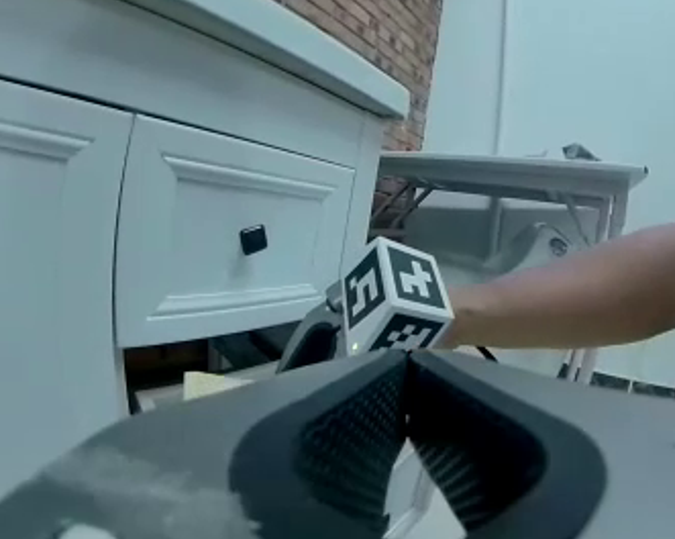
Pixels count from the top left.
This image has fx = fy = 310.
Looking at this photo, what's the depth of point 402,319? Measure in metres.
0.224
Which is closer to the camera if you compare point 249,45 and point 653,70?
point 249,45
Is point 292,127 out past 0.6 meters from the camera?
no
Could you estimate how far point 325,211 is from the camera? Measure in metres.
0.418
distance camera point 523,121
Measure in metres.
0.940
Estimate, in the real 3D scene, the distance from point 498,58 to point 325,211. Measure in metres.
1.164
